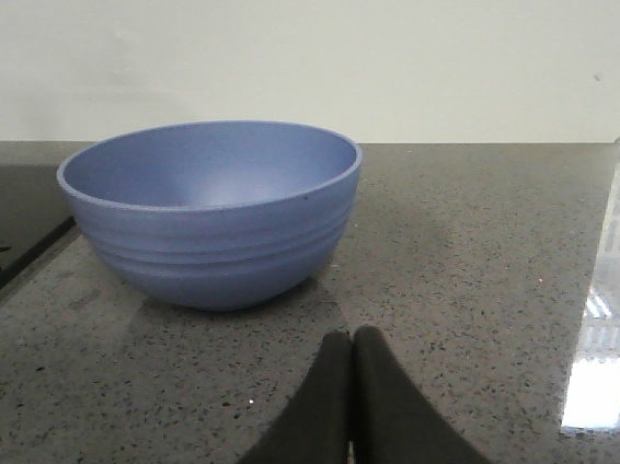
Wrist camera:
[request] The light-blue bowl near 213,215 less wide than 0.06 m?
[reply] no
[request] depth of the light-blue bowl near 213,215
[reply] 212 mm
